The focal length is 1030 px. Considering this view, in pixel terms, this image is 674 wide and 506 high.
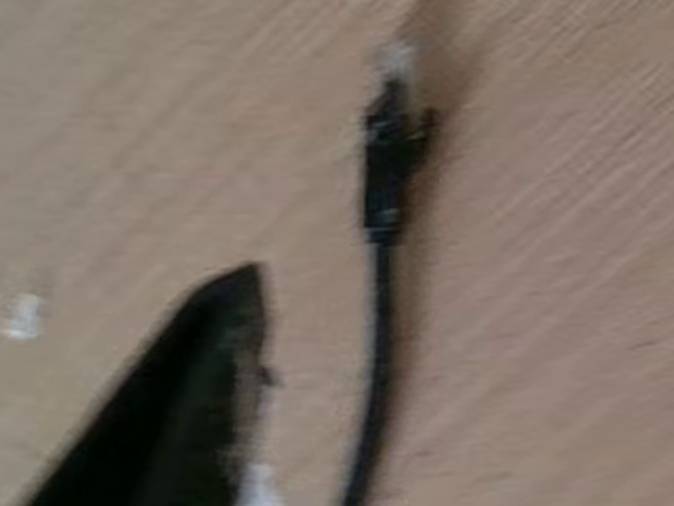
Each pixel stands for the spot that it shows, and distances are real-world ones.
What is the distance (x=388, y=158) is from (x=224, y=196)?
0.04 m

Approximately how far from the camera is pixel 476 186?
0.22m

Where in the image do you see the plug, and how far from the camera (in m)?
(389, 148), 0.222 m

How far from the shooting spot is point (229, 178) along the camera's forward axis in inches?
9.18

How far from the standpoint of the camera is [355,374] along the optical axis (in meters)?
0.23

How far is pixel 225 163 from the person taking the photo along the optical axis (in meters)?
0.23

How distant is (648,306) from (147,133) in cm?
11.6

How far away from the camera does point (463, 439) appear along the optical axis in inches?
8.82

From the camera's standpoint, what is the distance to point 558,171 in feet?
0.71

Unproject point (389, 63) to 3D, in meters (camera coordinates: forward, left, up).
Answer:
(0.225, -0.012, 0.040)

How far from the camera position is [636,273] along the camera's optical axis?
0.704 feet

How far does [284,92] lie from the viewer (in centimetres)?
23.0

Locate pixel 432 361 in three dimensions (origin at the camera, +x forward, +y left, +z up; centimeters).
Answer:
(22.6, -2.2, -2.4)

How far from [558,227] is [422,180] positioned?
0.03 metres

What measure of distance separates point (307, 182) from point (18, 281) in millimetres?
70
